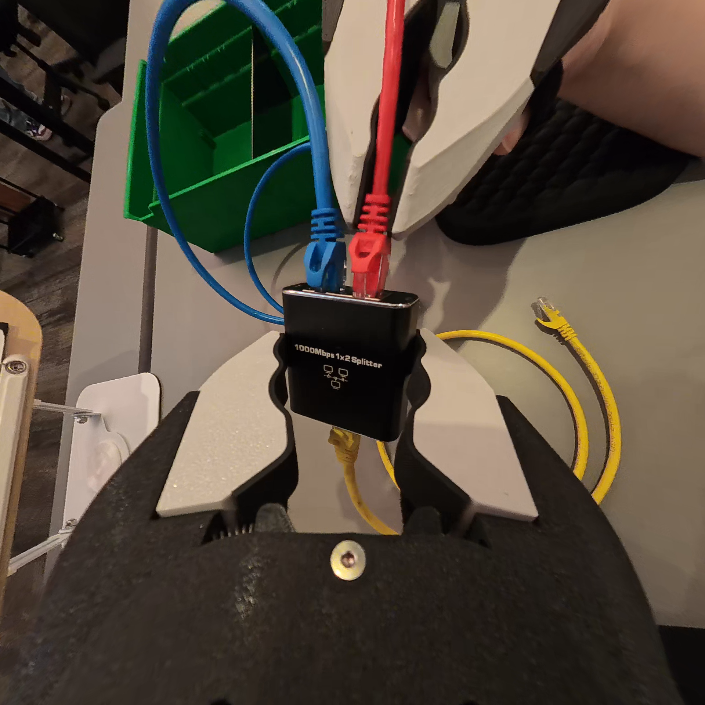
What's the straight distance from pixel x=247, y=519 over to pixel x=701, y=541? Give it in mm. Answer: Estimated: 285 mm.
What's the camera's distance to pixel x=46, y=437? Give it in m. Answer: 1.629 m or so.
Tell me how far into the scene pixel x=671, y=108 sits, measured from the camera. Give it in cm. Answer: I'd estimate 19.2 cm.
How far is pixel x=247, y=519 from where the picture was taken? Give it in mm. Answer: 66 mm.
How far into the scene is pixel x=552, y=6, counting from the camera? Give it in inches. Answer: Somewhere near 3.3 in.
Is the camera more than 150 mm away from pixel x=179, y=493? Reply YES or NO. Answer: NO
